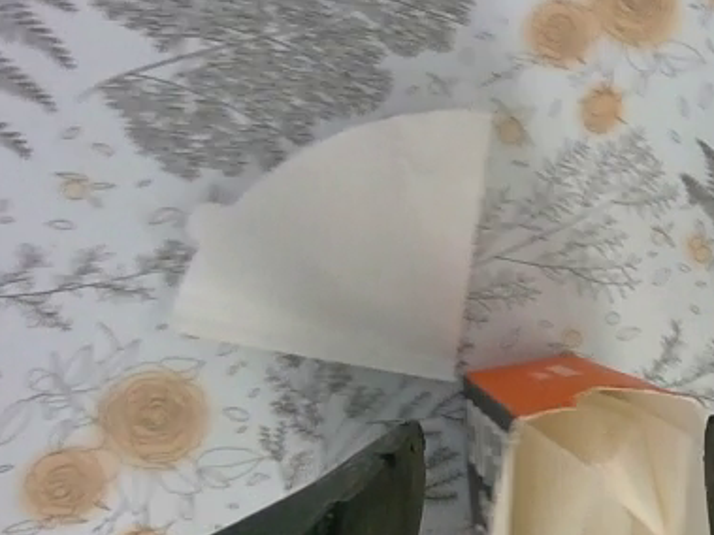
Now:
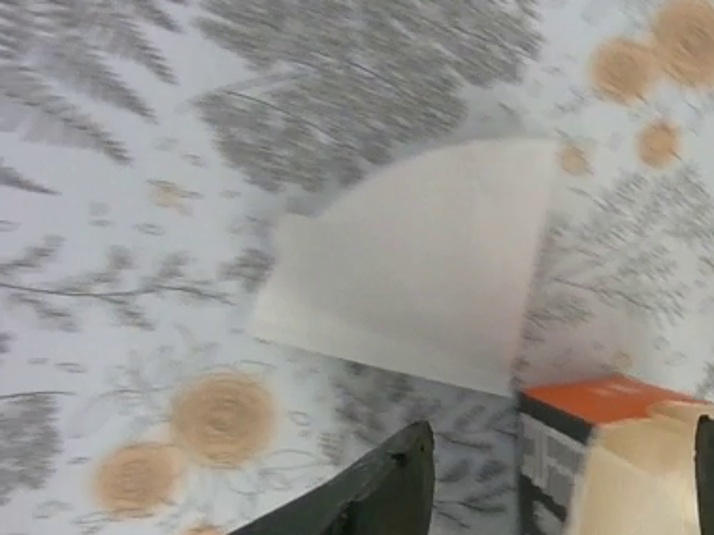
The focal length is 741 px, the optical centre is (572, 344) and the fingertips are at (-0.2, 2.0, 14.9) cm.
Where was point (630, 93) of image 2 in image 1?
[569, 56]
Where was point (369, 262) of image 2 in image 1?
[297, 249]
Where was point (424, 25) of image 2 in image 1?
out of view
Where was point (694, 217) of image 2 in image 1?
[642, 184]
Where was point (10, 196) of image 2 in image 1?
out of view
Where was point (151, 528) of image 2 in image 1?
[86, 534]
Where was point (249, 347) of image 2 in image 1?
[175, 343]
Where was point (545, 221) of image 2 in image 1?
[483, 196]
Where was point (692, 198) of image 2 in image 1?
[639, 164]
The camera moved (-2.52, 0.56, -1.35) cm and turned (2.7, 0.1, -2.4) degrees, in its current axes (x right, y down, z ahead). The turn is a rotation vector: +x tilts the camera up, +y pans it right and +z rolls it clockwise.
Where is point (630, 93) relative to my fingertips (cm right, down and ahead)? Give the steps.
Same point in image 1: (569, 56)
Lens distortion: small
With the camera's turn undone = (569, 56) rotated by (-2.7, -0.1, 2.4) degrees = (579, 96)
Disparity in x = 579 - 630 = -51 px
Pixels from centre = 579 - 572 = 7 px
Depth = (focal length × move right - pixels from centre × move ahead) / disparity = (741 × (-2.52) - 7 × (-1.35)) / (-51) = (-1867.32 - (-9.45)) / (-51) = -1857.87 / (-51) = 36.4 cm
Right of the camera = (x - centre x) × depth / focal length = (630 - 572) × 36.4 / 741 = 2.8 cm
Down from the camera = (y - centre y) × depth / focal length = (93 - 344) × 36.4 / 741 = -12.3 cm
From the fingertips = (right, down, depth) - fingertips = (2.8, -12.3, 36.4) - (-0.2, 2.0, 14.9) = (3.0, -14.3, 21.5) cm
Would the fingertips close on that exact spot? no
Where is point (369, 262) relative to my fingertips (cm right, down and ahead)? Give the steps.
Same point in image 1: (297, 249)
Lens distortion: small
With the camera's turn undone = (297, 249) rotated by (-2.7, -0.1, 2.4) degrees = (300, 273)
Disparity in x = 300 - 369 = -69 px
Pixels from centre = 300 - 572 = -272 px
Depth = (focal length × move right - pixels from centre × move ahead) / disparity = (741 × (-2.52) - (-272) × (-1.35)) / (-69) = (-1867.32 - 367.2) / (-69) = -2234.52 / (-69) = 32.4 cm
Right of the camera = (x - centre x) × depth / focal length = (369 - 572) × 32.4 / 741 = -8.9 cm
Down from the camera = (y - centre y) × depth / focal length = (262 - 344) × 32.4 / 741 = -3.6 cm
From the fingertips = (right, down, depth) - fingertips = (-8.9, -3.6, 32.4) - (-0.2, 2.0, 14.9) = (-8.7, -5.6, 17.5) cm
Would the fingertips close on that exact spot? no
